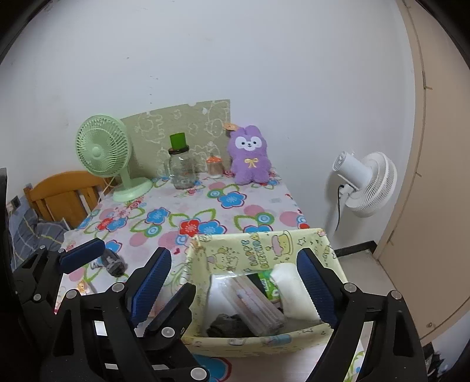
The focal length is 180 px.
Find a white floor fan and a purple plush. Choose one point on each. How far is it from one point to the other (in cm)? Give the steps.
White floor fan: pixel (371, 177), depth ≈ 54.7 cm
Purple plush: pixel (247, 146), depth ≈ 58.4 cm
Offset across the image ≈ 49.4 cm
Depth offset = 58.4 − 54.7 = 3.7 cm
Straight-line distance = √(offset across the image² + depth offset²) = √(49.4² + 3.7²) = 49.5 cm
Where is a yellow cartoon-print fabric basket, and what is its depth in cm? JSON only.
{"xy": [258, 251], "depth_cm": 26.2}
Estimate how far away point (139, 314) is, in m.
0.07
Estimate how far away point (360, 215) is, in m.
0.59
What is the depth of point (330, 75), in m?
0.53
